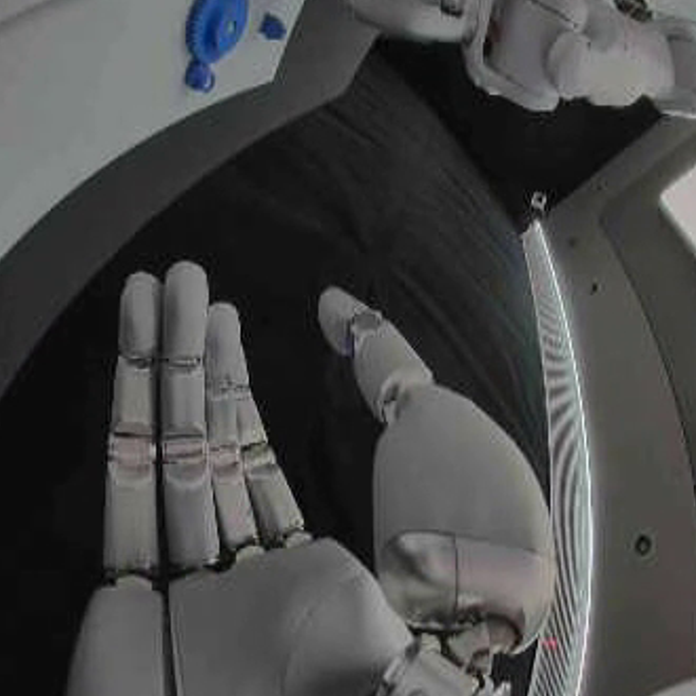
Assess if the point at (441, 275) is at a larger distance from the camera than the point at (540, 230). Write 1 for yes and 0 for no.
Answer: 0
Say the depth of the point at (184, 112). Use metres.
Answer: 0.20 meters
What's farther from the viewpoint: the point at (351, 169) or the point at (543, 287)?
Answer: The point at (543, 287)
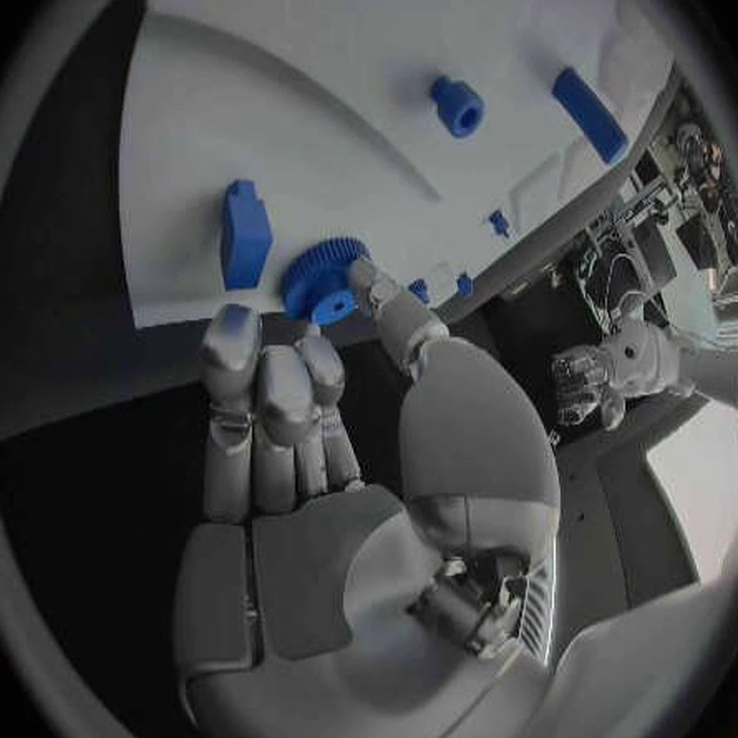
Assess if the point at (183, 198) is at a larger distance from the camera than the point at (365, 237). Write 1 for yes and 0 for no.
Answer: 0
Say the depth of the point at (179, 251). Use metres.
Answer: 0.07 meters
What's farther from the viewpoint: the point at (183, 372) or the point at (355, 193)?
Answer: The point at (183, 372)
